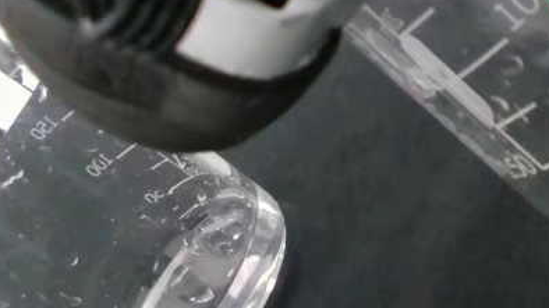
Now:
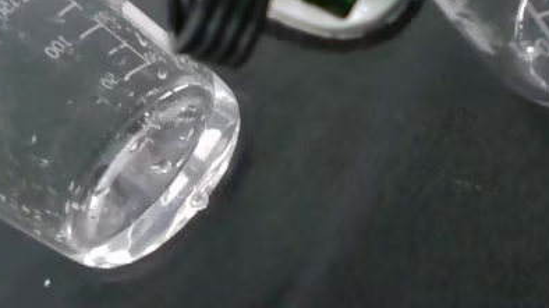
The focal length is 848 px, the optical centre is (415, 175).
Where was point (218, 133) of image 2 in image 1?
[261, 250]
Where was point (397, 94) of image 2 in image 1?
[451, 212]
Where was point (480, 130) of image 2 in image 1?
[545, 261]
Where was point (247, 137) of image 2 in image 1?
[293, 255]
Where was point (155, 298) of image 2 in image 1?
out of view
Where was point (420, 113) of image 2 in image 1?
[477, 237]
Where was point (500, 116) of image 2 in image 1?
out of view
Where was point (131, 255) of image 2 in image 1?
out of view
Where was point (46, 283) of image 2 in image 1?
out of view
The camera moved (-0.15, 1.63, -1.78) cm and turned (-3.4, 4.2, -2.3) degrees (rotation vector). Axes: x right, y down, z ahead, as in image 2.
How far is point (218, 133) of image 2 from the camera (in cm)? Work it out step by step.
Same point in image 1: (261, 250)
Lens distortion: small
Without the rotation = (261, 250) rotated by (3.4, -4.2, 2.3) degrees = (194, 193)
Parallax in y = 193 - 133 = 60 px
Pixels from centre = 193 - 175 = 18 px
Depth = (focal length * move down - pixels from centre * move ahead) / parallax = (848 * 1.63 - 18 * (-1.78)) / 60 = (1382.24 - (-32.04)) / 60 = 1414.28 / 60 = 23.6 cm
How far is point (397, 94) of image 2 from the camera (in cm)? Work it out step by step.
Same point in image 1: (451, 212)
Lens distortion: small
Without the rotation = (451, 212) rotated by (3.4, -4.2, 2.3) degrees = (388, 162)
Parallax in y = 162 - 94 = 68 px
Pixels from centre = 162 - 175 = -13 px
Depth = (focal length * move down - pixels from centre * move ahead) / parallax = (848 * 1.63 - (-13) * (-1.78)) / 68 = (1382.24 - 23.14) / 68 = 1359.1 / 68 = 20.0 cm
